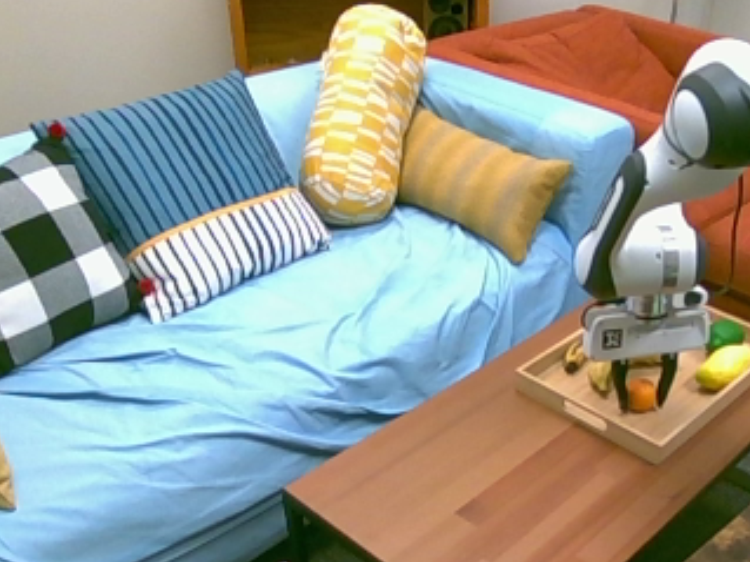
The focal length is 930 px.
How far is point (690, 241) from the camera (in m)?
1.261
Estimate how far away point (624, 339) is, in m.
1.419
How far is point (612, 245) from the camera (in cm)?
120.9
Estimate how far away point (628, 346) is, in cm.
142.6
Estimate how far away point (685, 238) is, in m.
1.262
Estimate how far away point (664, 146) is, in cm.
109.9
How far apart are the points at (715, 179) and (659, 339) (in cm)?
38.6
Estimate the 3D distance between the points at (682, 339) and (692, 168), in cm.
41.3
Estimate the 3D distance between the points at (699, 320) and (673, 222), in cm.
20.6
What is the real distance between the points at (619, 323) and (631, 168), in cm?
32.1
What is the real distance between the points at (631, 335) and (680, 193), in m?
0.341
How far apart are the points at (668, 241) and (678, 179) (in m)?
0.170
